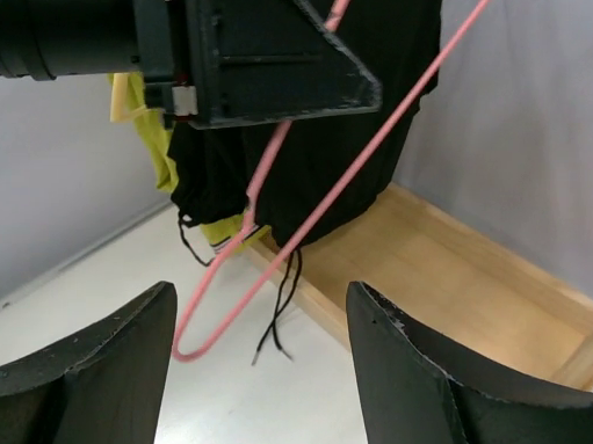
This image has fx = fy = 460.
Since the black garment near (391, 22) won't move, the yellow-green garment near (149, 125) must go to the right in the image to meet it.
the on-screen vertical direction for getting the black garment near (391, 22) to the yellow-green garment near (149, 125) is down
